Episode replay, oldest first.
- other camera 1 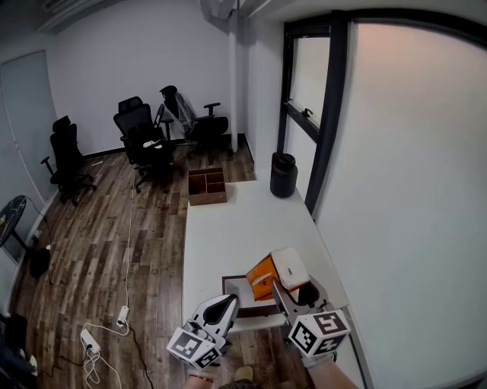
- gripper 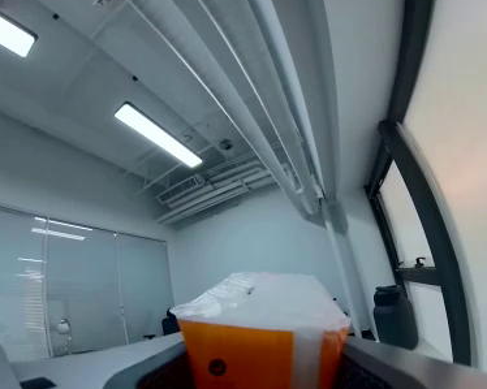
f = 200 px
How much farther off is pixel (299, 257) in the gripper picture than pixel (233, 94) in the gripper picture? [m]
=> Pixel (299, 257) in the gripper picture sits deeper in the scene than pixel (233, 94) in the gripper picture, by 1.84 m.
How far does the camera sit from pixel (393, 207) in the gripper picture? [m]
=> From the lens, pixel (393, 207) in the gripper picture is about 1.31 m away.
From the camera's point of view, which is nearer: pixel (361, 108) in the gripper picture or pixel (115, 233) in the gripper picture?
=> Of pixel (361, 108) in the gripper picture and pixel (115, 233) in the gripper picture, nearest the camera position is pixel (361, 108) in the gripper picture.
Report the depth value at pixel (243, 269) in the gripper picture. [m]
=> Pixel (243, 269) in the gripper picture has a depth from the camera of 3.18 m.
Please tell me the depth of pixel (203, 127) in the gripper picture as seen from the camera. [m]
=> The picture puts pixel (203, 127) in the gripper picture at a depth of 2.78 m.
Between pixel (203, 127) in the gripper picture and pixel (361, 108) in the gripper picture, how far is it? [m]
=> The 3D distance between pixel (361, 108) in the gripper picture and pixel (203, 127) in the gripper picture comes to 2.25 m.
